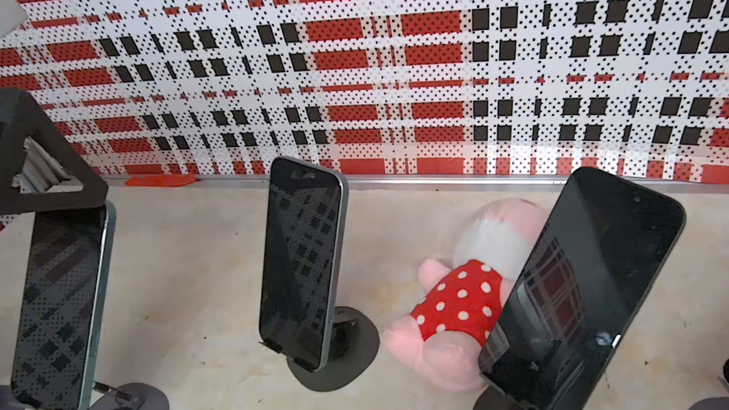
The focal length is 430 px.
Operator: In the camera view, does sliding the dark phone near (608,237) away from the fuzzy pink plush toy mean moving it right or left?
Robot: Right.
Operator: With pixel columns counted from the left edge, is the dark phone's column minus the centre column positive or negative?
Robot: Positive.
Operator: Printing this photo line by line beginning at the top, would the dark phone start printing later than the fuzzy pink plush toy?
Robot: No.
